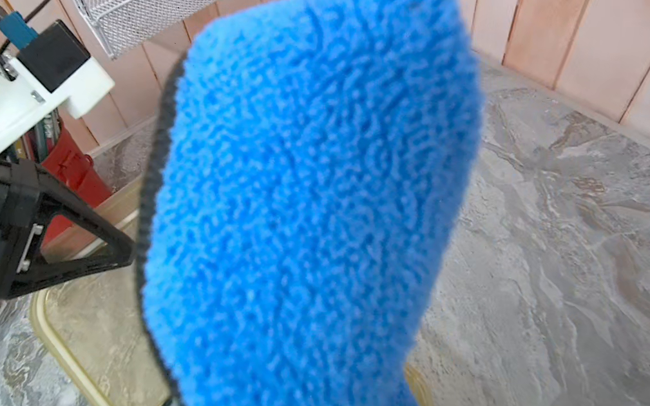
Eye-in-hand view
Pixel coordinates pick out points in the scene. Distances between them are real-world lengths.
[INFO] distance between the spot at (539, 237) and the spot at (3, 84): 0.42 m
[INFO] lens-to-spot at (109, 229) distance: 0.25 m
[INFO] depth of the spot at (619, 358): 0.36 m
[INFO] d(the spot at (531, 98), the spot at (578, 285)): 0.21 m
